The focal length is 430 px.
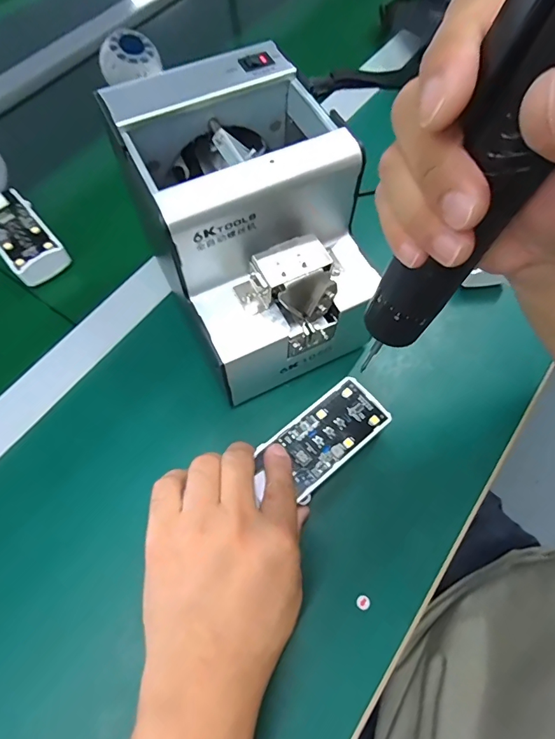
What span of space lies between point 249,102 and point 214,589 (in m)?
0.291

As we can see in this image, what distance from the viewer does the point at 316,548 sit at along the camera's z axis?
294 mm

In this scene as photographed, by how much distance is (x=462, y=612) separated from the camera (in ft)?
1.206

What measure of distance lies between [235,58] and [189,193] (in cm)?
11.7

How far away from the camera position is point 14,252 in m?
0.383

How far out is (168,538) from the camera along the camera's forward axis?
0.220 meters

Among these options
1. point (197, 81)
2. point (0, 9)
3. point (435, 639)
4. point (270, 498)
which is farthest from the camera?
point (0, 9)

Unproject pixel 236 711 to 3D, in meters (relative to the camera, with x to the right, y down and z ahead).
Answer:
(-0.018, 0.151, 0.192)

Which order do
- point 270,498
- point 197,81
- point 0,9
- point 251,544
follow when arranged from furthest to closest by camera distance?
point 0,9
point 197,81
point 270,498
point 251,544

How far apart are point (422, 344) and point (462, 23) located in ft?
0.836

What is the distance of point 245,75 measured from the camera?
0.895ft

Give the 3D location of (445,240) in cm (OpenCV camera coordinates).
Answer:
(6.4, -4.9, 16.4)

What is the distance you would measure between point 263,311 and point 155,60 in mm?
368

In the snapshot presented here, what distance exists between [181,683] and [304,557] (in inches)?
4.48

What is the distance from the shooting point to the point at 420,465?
0.313 metres

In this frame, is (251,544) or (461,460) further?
(461,460)

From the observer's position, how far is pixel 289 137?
314 mm

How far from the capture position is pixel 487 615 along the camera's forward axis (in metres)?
0.345

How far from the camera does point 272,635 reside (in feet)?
0.677

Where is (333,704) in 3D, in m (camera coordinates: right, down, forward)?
(0.034, 0.203, 0.262)

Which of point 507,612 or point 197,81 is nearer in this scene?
point 197,81

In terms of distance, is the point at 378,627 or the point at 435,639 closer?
the point at 378,627

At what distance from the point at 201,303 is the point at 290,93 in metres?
0.152
